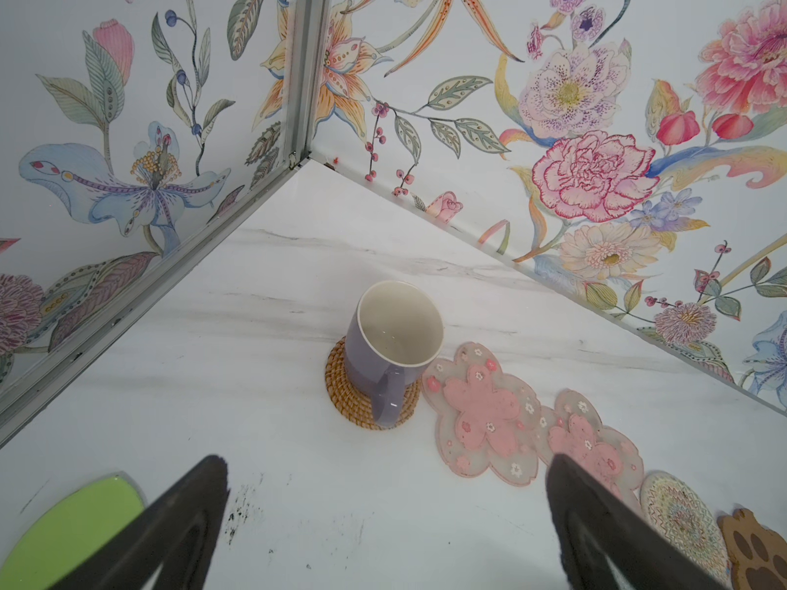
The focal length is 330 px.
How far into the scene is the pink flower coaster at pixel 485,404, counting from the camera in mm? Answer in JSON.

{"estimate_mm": 390}

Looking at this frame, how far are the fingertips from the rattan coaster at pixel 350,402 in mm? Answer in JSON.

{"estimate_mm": 252}

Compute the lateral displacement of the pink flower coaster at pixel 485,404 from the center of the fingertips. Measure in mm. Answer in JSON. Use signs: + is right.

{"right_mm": 119}

